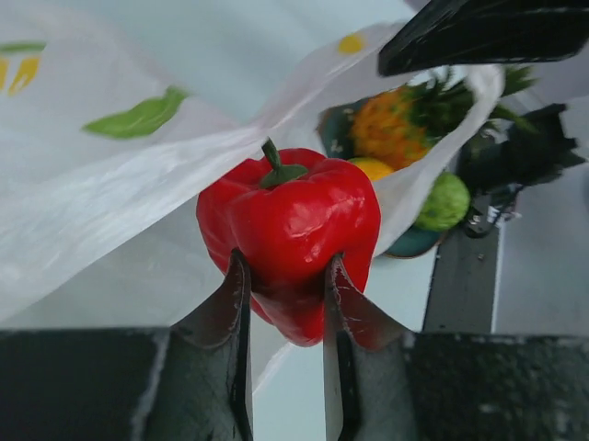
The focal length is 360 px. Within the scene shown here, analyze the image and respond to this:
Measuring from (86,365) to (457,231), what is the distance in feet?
1.766

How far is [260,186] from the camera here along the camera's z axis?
0.458 feet

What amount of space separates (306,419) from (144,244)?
0.219m

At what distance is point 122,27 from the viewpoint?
1.118ft

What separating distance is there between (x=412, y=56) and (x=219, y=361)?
0.141 meters

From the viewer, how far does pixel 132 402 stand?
0.033m

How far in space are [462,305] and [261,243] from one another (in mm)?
438

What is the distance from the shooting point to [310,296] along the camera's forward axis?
5.17 inches

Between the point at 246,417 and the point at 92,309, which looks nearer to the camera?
the point at 246,417

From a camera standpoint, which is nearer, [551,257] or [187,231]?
[187,231]

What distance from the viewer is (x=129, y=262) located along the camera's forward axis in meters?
0.291

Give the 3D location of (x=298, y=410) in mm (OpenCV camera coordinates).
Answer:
(2, 180, 331)

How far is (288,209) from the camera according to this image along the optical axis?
0.118 metres

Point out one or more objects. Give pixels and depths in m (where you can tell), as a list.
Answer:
- plastic bag (111, 184)
- red pepper (290, 220): 0.117 m

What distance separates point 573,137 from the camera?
1.340 feet

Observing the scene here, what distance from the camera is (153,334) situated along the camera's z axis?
39mm

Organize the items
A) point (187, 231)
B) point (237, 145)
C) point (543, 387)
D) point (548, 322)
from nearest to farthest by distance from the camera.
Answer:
point (543, 387), point (237, 145), point (187, 231), point (548, 322)

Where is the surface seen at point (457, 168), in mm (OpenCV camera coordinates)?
(246, -76, 546)
